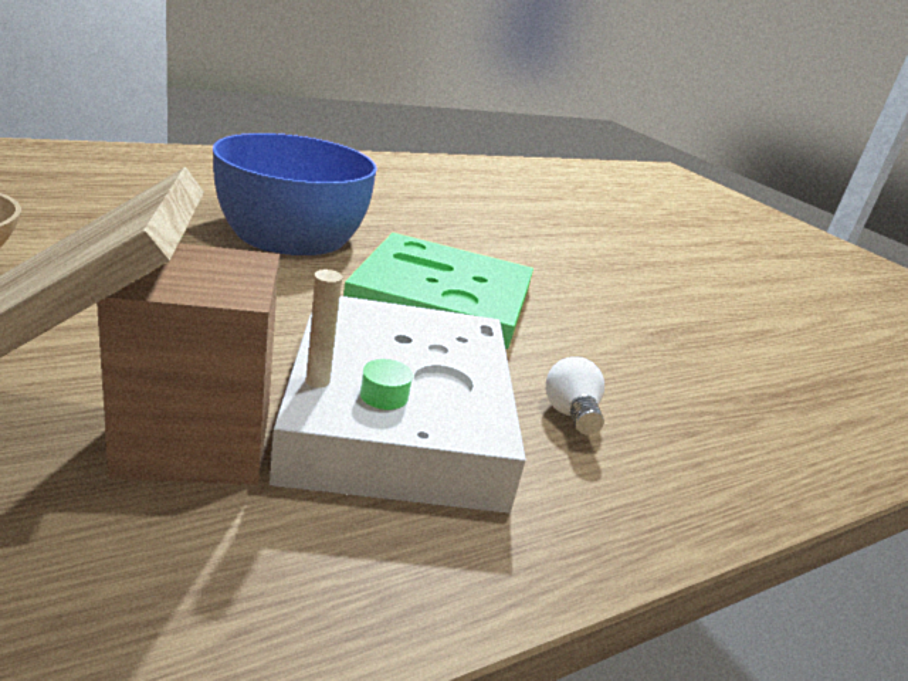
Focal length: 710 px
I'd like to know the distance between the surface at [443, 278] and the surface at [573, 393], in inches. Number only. 6.5
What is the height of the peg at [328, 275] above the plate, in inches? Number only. 2.3
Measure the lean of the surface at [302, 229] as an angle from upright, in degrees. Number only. 16
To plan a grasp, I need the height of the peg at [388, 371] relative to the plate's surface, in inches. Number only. 0.6
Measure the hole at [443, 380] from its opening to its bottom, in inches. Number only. 0.2
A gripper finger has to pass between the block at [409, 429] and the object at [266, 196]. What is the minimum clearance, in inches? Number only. 4.5
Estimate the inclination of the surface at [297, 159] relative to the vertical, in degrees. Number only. 5
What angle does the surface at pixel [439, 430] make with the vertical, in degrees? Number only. 90
